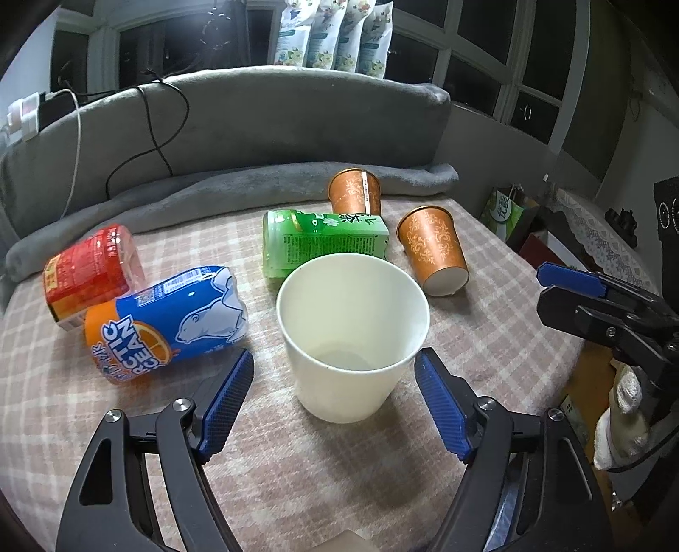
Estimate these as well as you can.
> Which is nearest the camera out of the spot at pixel (x=312, y=114) and the green bottle?
green bottle
> At which pixel can you see a white cup, and how far away, in cm?
(x=352, y=336), 17.8cm
